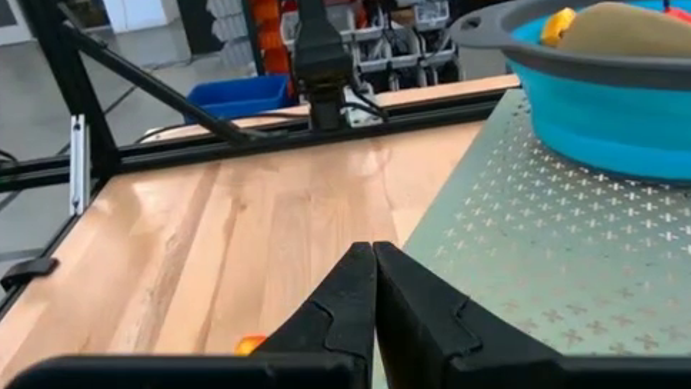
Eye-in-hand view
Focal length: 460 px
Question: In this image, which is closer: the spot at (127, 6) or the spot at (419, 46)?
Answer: the spot at (419, 46)

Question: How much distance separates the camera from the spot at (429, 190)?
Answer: 56.9 centimeters

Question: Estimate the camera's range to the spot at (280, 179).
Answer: 64.3 centimeters

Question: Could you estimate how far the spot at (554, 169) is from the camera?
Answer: 28.4 centimeters

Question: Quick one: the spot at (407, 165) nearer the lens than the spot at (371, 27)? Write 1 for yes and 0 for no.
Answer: 1

